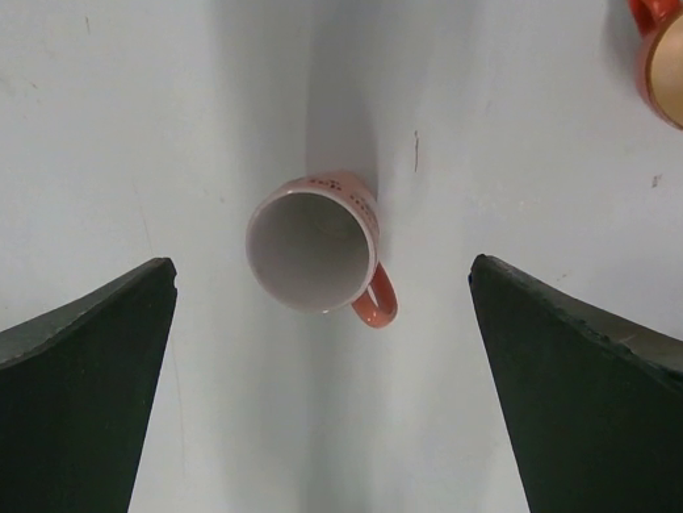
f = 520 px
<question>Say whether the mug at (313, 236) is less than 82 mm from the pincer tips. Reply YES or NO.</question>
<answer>NO.</answer>
